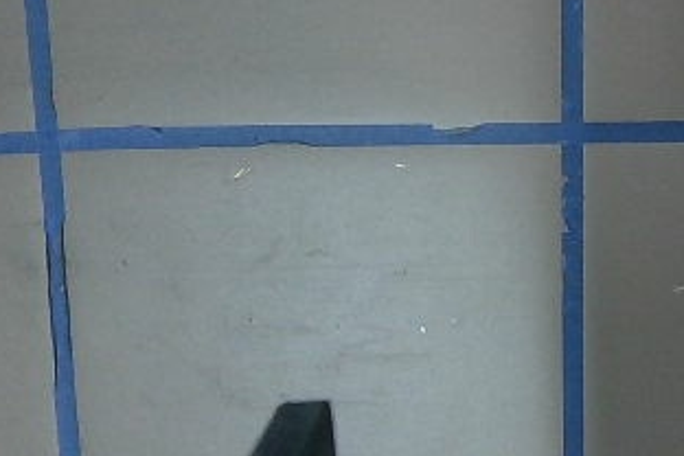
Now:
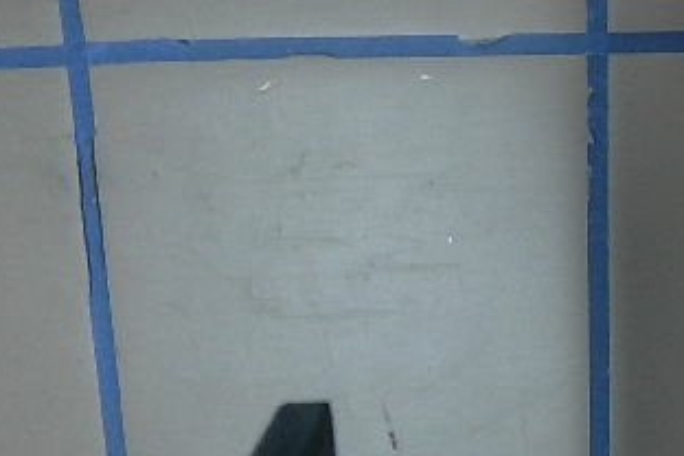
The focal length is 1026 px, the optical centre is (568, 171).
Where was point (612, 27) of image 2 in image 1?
[587, 117]
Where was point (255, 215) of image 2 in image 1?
[225, 304]
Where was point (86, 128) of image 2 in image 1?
[56, 215]
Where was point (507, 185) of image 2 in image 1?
[481, 274]
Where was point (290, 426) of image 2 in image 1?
on the gripper
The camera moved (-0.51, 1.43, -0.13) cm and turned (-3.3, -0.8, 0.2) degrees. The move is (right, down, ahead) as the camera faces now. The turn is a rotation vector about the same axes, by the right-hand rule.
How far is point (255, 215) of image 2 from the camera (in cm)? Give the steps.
Same point in image 1: (225, 304)
Lens distortion: small
Without the rotation = (225, 304) rotated by (3.3, 0.8, -0.2) degrees = (243, 245)
Disparity in y = 245 - 215 = 30 px
Pixels from centre = 245 - 171 = 74 px
Depth = (focal length * move down - pixels from centre * move ahead) / disparity = (1026 * 1.43 - 74 * (-0.13)) / 30 = (1467.18 - (-9.62)) / 30 = 1476.8 / 30 = 49.2 cm
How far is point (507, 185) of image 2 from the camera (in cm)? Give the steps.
Same point in image 1: (481, 274)
Lens distortion: small
Without the rotation = (481, 274) rotated by (3.3, 0.8, -0.2) degrees = (496, 215)
Disparity in y = 215 - 185 = 30 px
Pixels from centre = 215 - 171 = 44 px
Depth = (focal length * move down - pixels from centre * move ahead) / disparity = (1026 * 1.43 - 44 * (-0.13)) / 30 = (1467.18 - (-5.72)) / 30 = 1472.9 / 30 = 49.1 cm
